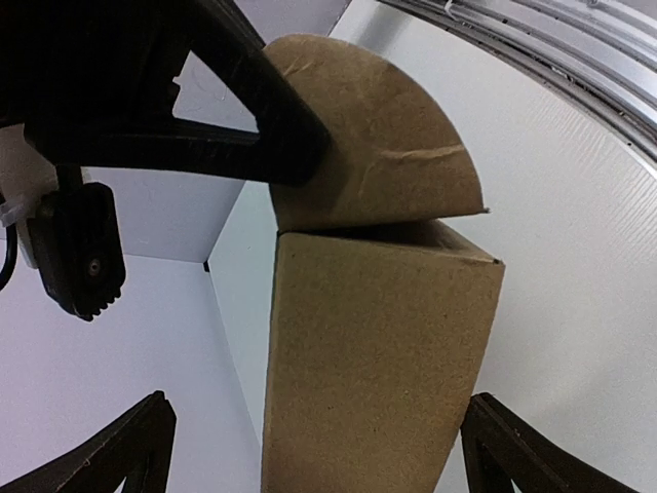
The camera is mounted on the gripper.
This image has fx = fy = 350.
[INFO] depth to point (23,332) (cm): 50.1
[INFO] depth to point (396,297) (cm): 8.7
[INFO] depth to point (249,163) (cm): 8.3
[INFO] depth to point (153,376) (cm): 61.6
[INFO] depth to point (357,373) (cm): 9.2
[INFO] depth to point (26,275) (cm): 58.5
